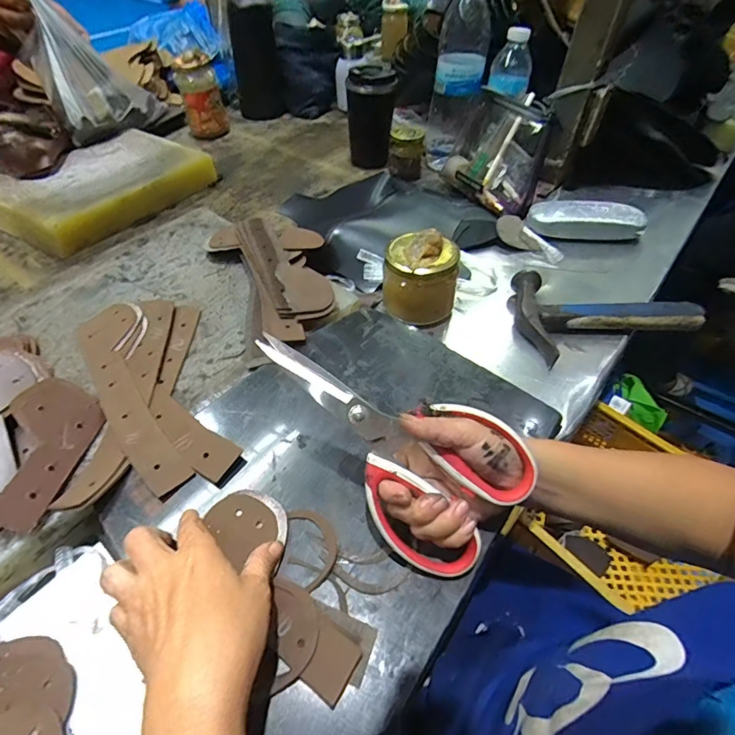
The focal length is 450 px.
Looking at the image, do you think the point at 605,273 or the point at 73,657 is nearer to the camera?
the point at 73,657

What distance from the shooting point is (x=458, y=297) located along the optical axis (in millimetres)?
577

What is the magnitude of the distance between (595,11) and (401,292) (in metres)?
0.448

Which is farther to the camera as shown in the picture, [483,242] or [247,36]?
[247,36]

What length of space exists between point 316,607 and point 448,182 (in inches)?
27.09

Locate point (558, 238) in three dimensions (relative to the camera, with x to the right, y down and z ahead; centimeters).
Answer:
(27.8, -18.9, 65.7)

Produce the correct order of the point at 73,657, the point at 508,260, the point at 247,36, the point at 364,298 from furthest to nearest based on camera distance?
the point at 247,36, the point at 508,260, the point at 364,298, the point at 73,657

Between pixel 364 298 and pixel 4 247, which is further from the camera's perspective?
pixel 4 247

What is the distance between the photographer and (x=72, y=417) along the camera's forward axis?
1.271ft

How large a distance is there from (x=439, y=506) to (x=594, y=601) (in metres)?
0.254

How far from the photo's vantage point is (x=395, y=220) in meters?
0.641

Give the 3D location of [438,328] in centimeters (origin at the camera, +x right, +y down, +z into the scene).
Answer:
(8.6, -4.7, 54.1)

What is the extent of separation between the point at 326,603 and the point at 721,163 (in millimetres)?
925

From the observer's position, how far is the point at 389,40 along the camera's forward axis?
42.68 inches

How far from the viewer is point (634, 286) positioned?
600mm

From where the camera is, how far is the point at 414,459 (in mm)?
327

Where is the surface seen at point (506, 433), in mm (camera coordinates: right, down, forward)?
(97, 46, 315)

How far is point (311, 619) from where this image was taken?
0.293 meters

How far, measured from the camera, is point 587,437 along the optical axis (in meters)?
1.168

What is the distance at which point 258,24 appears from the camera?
0.891m

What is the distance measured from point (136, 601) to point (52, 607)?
0.420 ft

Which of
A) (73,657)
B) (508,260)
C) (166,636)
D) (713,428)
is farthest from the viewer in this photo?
(713,428)

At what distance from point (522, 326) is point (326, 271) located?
0.262 m
